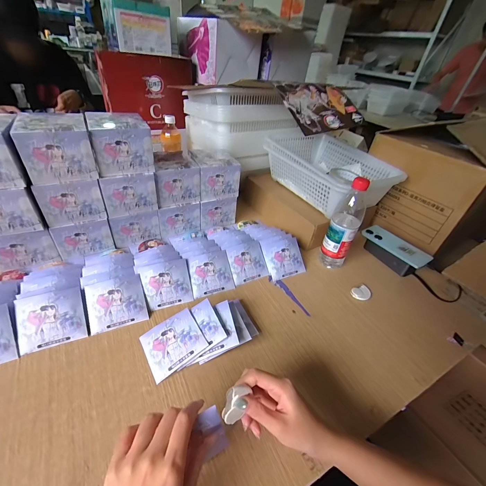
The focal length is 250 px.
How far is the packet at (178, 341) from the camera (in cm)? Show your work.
Edges: (147, 360), (200, 329)
True span across the line of sight ≈ 10.3 cm
Span in pixels = √((200 − 147)² + (360 − 329)²) = 61 px
Distance from the camera = focal length × true span / span in pixels = 250 × 10.3 / 61 = 42.2 cm
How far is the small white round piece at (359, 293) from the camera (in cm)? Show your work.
Edges: (350, 293), (371, 293)
True span across the line of sight ≈ 5.0 cm
Span in pixels = 371 − 350 = 21 px
Distance from the camera = focal length × true span / span in pixels = 250 × 5.0 / 21 = 59.5 cm
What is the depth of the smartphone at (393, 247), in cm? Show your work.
Edges: (365, 229), (427, 264)
True span across the line of sight ≈ 18.3 cm
Span in pixels = √((427 − 365)² + (264 − 229)²) = 71 px
Distance from the camera = focal length × true span / span in pixels = 250 × 18.3 / 71 = 64.4 cm
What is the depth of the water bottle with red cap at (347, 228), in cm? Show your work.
Edges: (365, 178), (325, 266)
True span across the line of sight ≈ 22.7 cm
Span in pixels = √((365 − 325)² + (266 − 178)²) = 97 px
Distance from the camera = focal length × true span / span in pixels = 250 × 22.7 / 97 = 58.5 cm
